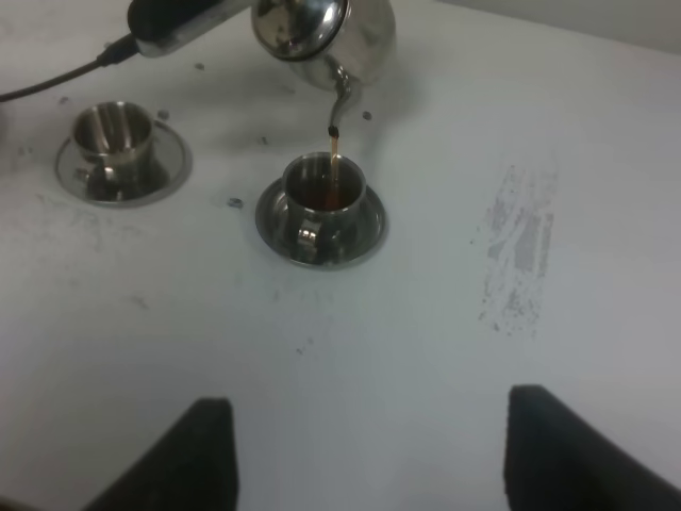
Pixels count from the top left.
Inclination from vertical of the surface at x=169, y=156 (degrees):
61°
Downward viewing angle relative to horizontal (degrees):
51°
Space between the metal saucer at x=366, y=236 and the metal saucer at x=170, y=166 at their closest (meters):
0.063 metres
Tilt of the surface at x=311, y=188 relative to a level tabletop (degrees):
51°
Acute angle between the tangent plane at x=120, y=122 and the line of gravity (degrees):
29°
